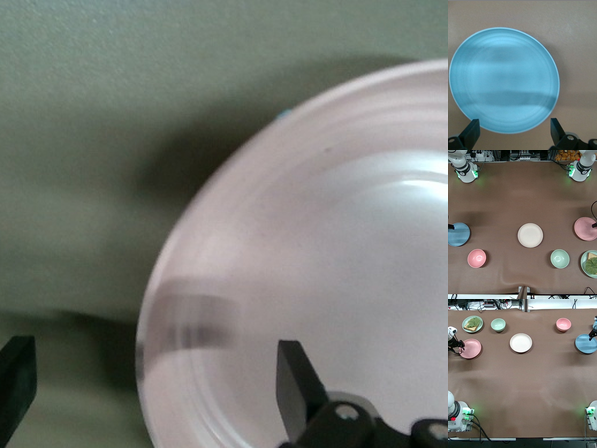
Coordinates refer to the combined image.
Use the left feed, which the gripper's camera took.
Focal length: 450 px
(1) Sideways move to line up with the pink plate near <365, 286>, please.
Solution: Right by 8 cm
